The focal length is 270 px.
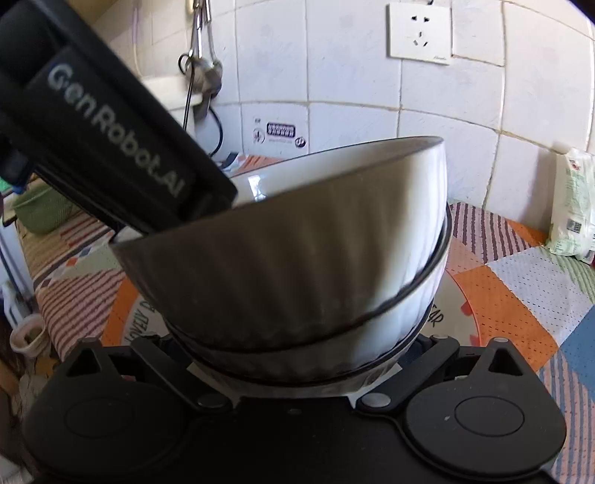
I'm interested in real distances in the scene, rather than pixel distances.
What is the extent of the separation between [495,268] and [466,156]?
180mm

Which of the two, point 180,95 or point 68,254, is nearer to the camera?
point 68,254

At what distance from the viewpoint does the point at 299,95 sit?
1.339 ft

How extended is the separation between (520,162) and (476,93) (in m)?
0.11

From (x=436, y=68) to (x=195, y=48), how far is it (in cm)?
44.8

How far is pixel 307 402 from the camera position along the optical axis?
58 millimetres

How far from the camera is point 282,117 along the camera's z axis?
0.45 metres

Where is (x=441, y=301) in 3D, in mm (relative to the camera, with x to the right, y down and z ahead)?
(91, 26, 151)

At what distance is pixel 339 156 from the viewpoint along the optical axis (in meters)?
0.13

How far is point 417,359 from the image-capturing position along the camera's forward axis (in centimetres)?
7.3

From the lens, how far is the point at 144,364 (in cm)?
7.1

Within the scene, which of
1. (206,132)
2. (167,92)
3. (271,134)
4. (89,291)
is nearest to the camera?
(89,291)

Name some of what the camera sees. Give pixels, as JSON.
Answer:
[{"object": "green bowl", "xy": [41, 216]}, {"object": "bottom bowl", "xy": [298, 380]}]

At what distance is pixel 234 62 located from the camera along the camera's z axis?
427 millimetres

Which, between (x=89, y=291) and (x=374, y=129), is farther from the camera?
(x=374, y=129)

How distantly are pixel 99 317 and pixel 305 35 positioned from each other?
47.3cm

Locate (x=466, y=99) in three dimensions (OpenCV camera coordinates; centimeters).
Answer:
(23.4, -21.5, 27.5)

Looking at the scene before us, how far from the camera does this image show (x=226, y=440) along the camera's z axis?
0.147 feet
